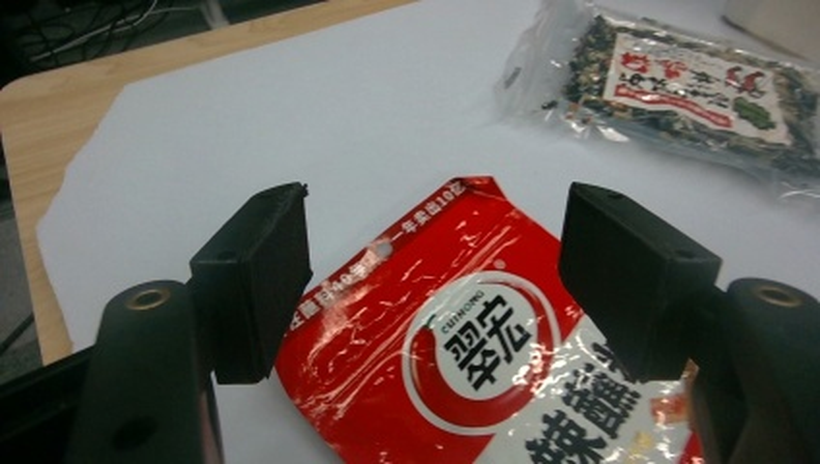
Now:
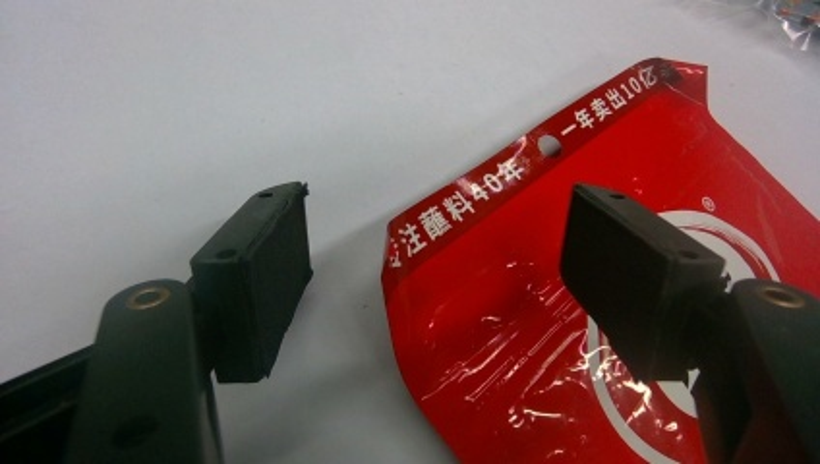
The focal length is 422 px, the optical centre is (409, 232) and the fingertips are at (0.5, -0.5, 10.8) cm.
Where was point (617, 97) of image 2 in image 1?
[434, 207]
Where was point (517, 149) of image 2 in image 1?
[362, 255]
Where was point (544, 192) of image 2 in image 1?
[380, 281]
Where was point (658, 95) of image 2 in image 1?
[465, 199]
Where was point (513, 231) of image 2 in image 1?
[358, 306]
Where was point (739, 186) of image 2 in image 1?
[526, 247]
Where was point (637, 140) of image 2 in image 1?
[448, 232]
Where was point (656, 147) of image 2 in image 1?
[462, 234]
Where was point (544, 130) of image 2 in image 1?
[381, 239]
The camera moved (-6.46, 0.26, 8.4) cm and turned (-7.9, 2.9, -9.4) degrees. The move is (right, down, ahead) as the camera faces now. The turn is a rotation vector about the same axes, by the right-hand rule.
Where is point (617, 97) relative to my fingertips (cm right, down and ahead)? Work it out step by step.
Same point in image 1: (434, 207)
Lens distortion: small
Corrected for the turn = (434, 207) rotated by (7.9, -2.9, 9.4) degrees = (422, 151)
Shift in x = 422 − 617 = -195 px
Pixels from centre = 422 − 409 = 13 px
Depth = (focal length × move right − pixels from centre × move ahead) ÷ shift = (422 × (-6.46) − 13 × 8.4) ÷ (-195) = (-2726.12 − 109.2) ÷ (-195) = -2835.32 ÷ (-195) = 14.5 cm
Right of the camera = (x − centre x) × depth ÷ focal length = (617 − 409) × 14.5 ÷ 422 = 7.1 cm
Down from the camera = (y − centre y) × depth ÷ focal length = (97 − 232) × 14.5 ÷ 422 = -4.6 cm
From the fingertips = (right, down, depth) − fingertips = (7.1, -4.6, 14.5) − (0.5, -0.5, 10.8) = (6.6, -4.1, 3.7) cm
Between the fingers? no
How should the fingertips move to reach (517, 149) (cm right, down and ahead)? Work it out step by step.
Same point in image 1: (362, 255)
Lens distortion: small
Corrected for the turn = (362, 255) rotated by (7.9, -2.9, 9.4) degrees = (342, 187)
Shift in x = 342 − 517 = -175 px
Pixels from centre = 342 − 409 = -67 px
Depth = (focal length × move right − pixels from centre × move ahead) ÷ shift = (422 × (-6.46) − (-67) × 8.4) ÷ (-175) = (-2726.12 − (-562.8)) ÷ (-175) = -2163.32 ÷ (-175) = 12.4 cm
Right of the camera = (x − centre x) × depth ÷ focal length = (517 − 409) × 12.4 ÷ 422 = 3.2 cm
Down from the camera = (y − centre y) × depth ÷ focal length = (149 − 232) × 12.4 ÷ 422 = -2.4 cm
From the fingertips = (right, down, depth) − fingertips = (3.2, -2.4, 12.4) − (0.5, -0.5, 10.8) = (2.7, -1.9, 1.6) cm
Between the fingers? no
